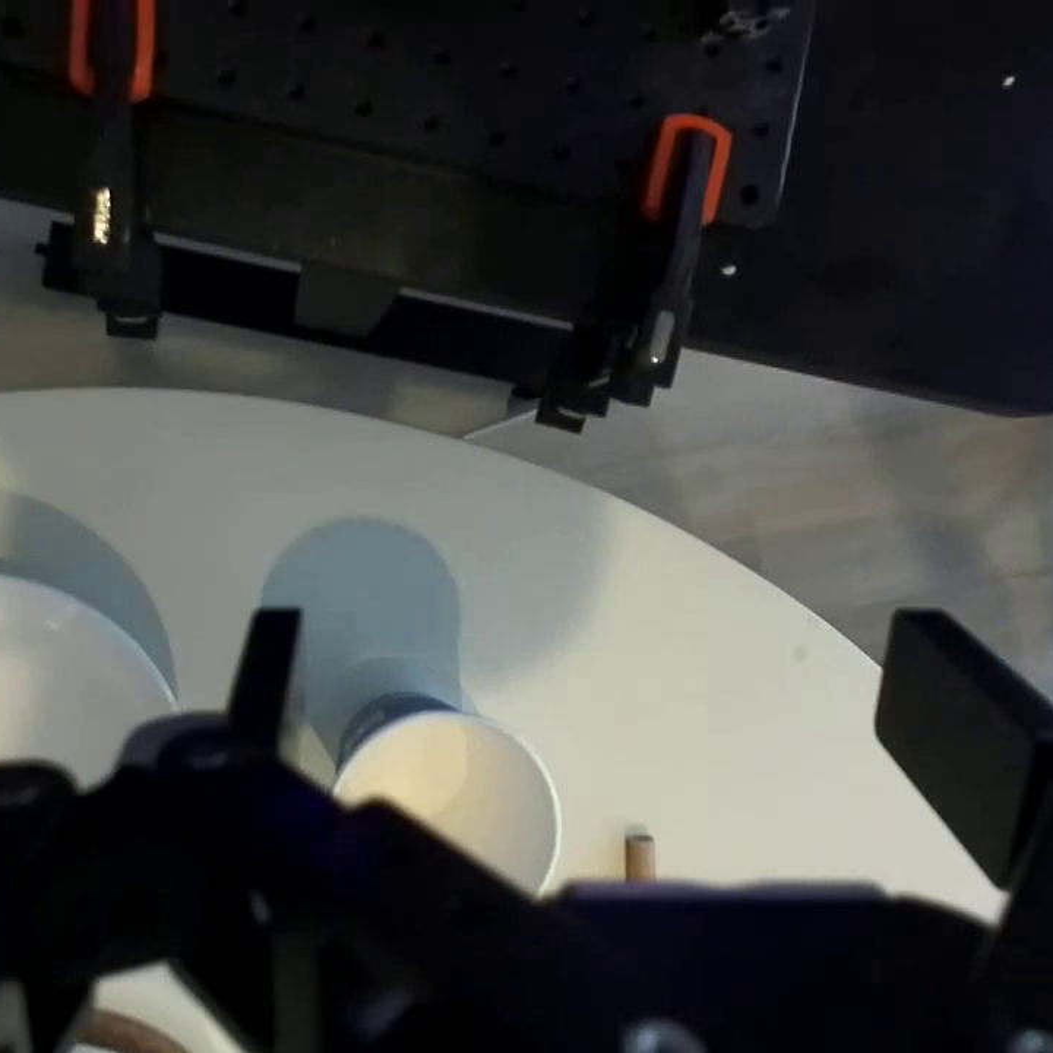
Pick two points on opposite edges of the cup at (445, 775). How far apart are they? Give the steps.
True span: about 10.8 cm
Edges: (346, 726), (559, 831)
Span in the image = sqrt((559 - 346)^2 + (831 - 726)^2) = 237 px
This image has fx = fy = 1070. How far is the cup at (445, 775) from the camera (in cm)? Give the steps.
Distance = focal length * true span / span in the image = 1070 * 10.8 / 237 = 48.8 cm
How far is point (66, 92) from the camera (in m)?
0.410
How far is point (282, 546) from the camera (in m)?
0.490
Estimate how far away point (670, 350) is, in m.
0.406
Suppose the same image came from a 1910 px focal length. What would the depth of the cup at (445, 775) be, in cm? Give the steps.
Distance = focal length * true span / span in the image = 1910 * 10.8 / 237 = 87.0 cm
